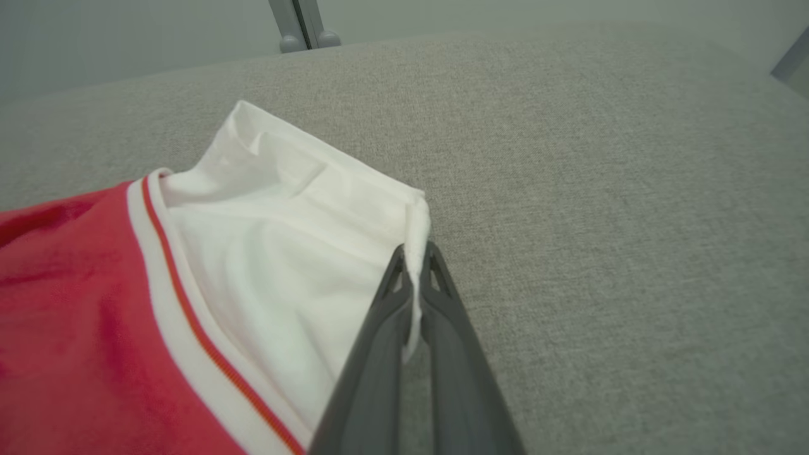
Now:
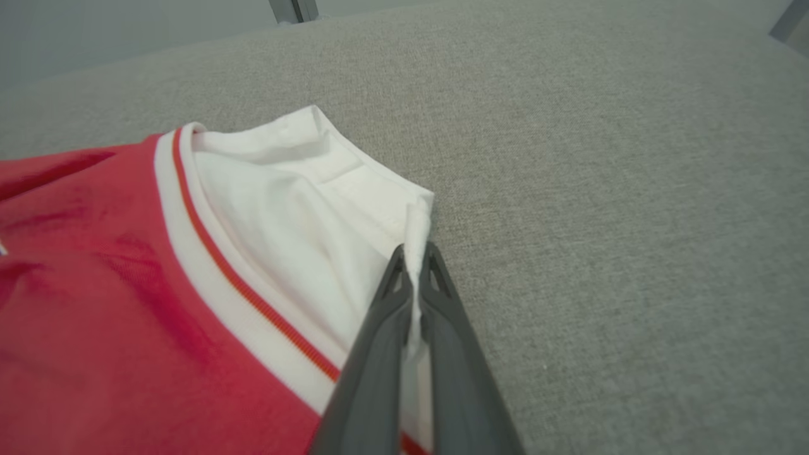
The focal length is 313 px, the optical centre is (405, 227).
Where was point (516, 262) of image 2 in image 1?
[504, 374]
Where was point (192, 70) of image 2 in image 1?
[182, 106]
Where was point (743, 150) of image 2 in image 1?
[754, 239]
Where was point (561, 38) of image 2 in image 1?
[567, 91]
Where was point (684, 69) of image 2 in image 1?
[696, 134]
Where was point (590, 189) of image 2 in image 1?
[588, 285]
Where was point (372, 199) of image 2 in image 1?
[355, 287]
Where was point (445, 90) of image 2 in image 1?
[442, 151]
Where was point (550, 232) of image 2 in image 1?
[543, 337]
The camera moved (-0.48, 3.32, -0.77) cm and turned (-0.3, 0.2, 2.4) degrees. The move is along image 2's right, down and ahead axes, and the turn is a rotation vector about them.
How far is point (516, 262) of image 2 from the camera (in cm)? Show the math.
Same point in image 1: (504, 374)
Lens distortion: small
Corrected for the turn = (504, 374) rotated by (0.3, -0.2, -2.4) degrees = (509, 368)
Parallax in y = 368 − 262 = 106 px
Pixels from centre = 368 − 227 = 141 px
Depth = (focal length × move down − pixels from centre × move ahead) / parallax = (313 × 3.32 − 141 × (-0.77)) / 106 = (1039.16 − (-108.57)) / 106 = 1147.73 / 106 = 10.8 cm
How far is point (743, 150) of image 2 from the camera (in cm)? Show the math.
Same point in image 1: (754, 239)
Lens distortion: too large to triangulate
Depth ≈ 13.4 cm
